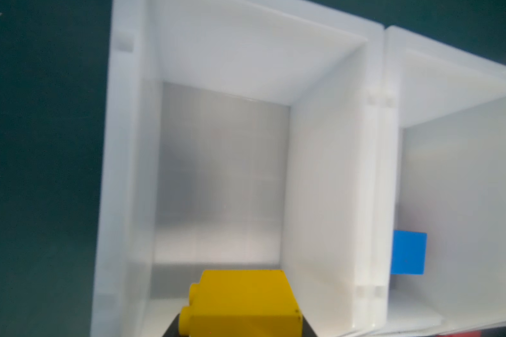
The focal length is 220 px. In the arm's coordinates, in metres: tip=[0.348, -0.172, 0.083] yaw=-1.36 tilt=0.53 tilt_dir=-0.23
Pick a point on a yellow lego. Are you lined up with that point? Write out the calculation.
Yellow lego: pixel (240, 320)
Spot straight below the gripper: (237, 316)
Gap right in the image ≈ -0.004 m
Gap up in the image ≈ 0.010 m
Image right, in the arm's axes = (cos(yaw), sin(yaw)) = (cos(-1.36), sin(-1.36)) = (0.209, -0.978)
Image up, in the arm's axes = (-sin(yaw), cos(yaw)) = (0.978, 0.209)
Move = gap right × image right + gap up × image up = -0.004 × (0.209, -0.978) + 0.010 × (0.978, 0.209) = (0.009, 0.006) m
Target = tip + move = (0.348, -0.172) + (0.009, 0.006) = (0.357, -0.166) m
Distance to move = √(0.009² + 0.006²) = 0.011 m
Lined up (within 0.02 m)? 0.011 < 0.02, so yes
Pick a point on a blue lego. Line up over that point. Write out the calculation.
Blue lego: pixel (407, 250)
Spot straight below the gripper: (237, 316)
Gap right in the image ≈ 0.148 m
Gap up in the image ≈ 0.008 m
Image right, in the arm's axes = (cos(yaw), sin(yaw)) = (cos(-1.36), sin(-1.36)) = (0.209, -0.978)
Image up, in the arm's axes = (-sin(yaw), cos(yaw)) = (0.978, 0.209)
Move = gap right × image right + gap up × image up = 0.148 × (0.209, -0.978) + 0.008 × (0.978, 0.209) = (0.039, -0.143) m
Target = tip + move = (0.348, -0.172) + (0.039, -0.143) = (0.387, -0.315) m
Distance to move = √(0.039² + (-0.143)²) = 0.148 m
Already lined up (within 0.02 m)? 0.148 ≥ 0.02, so no
